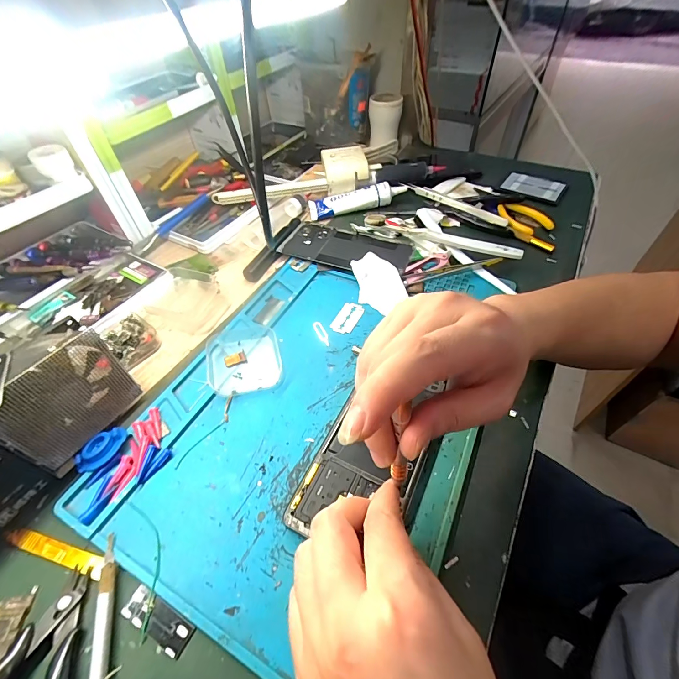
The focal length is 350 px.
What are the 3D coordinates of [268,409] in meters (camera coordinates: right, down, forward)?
(-0.059, 0.058, 0.288)

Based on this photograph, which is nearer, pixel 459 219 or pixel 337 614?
pixel 337 614

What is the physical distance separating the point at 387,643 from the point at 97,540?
207mm

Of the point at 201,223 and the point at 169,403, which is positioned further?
the point at 201,223

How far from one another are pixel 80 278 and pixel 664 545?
74.1 centimetres

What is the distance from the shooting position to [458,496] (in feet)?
0.774

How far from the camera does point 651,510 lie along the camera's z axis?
3.172ft

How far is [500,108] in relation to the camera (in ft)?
3.720

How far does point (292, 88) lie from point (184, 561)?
0.747 meters

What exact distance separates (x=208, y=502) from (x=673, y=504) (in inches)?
50.59

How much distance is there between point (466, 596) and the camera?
20.6 centimetres

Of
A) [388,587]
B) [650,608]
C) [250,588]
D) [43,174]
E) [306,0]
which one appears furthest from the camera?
[306,0]

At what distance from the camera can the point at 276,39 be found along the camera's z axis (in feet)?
1.887

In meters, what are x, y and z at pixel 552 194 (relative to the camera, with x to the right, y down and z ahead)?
(0.292, -0.199, 0.474)

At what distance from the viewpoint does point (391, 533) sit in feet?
0.528

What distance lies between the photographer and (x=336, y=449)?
25.4 centimetres

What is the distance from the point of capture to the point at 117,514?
23.8cm

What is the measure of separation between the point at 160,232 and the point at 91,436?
0.299 meters

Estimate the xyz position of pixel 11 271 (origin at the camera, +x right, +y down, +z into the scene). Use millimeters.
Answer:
(-393, -82, 413)

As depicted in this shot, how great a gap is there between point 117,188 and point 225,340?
248 millimetres

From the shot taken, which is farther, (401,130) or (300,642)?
(401,130)

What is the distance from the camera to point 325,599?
0.144 m

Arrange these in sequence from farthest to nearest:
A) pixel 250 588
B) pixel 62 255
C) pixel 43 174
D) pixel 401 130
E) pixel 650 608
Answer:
pixel 401 130 → pixel 62 255 → pixel 43 174 → pixel 650 608 → pixel 250 588
